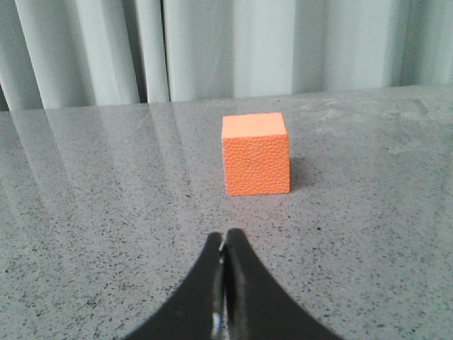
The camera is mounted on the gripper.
The camera is separated from the orange cube located at (255,143) by 303mm.
The real width of the orange cube located at (255,143) is roughly 57mm.
The span of the orange cube located at (255,143) along its longest direction is 81mm.
